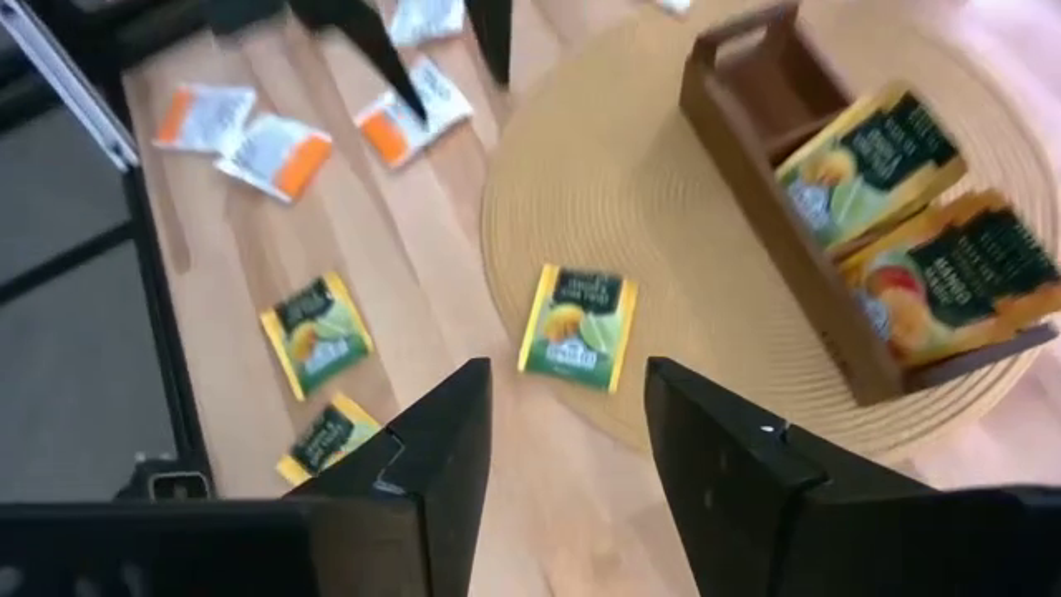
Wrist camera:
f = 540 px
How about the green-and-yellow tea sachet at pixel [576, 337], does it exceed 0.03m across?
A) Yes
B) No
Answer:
A
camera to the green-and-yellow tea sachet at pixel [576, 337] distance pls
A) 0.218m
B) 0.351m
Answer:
B
